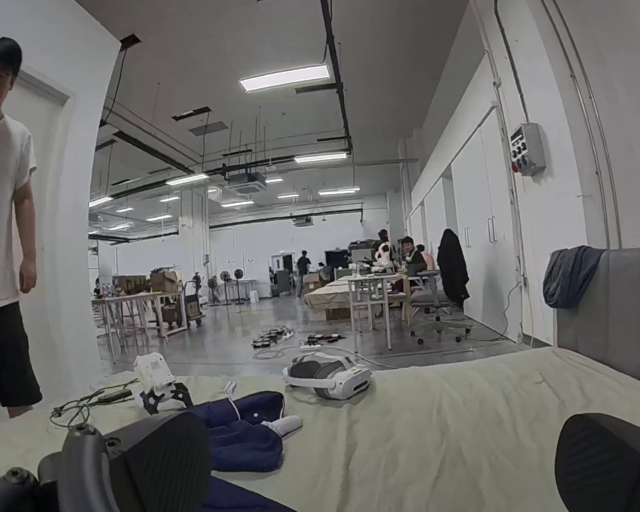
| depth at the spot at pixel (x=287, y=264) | 21.5 ft. |
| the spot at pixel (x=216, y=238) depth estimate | 22.6 ft. |
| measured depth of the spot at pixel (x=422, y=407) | 2.3 ft. |
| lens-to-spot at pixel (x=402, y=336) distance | 11.2 ft. |
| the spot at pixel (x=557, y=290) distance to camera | 2.8 ft. |
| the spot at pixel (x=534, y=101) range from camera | 5.9 ft. |
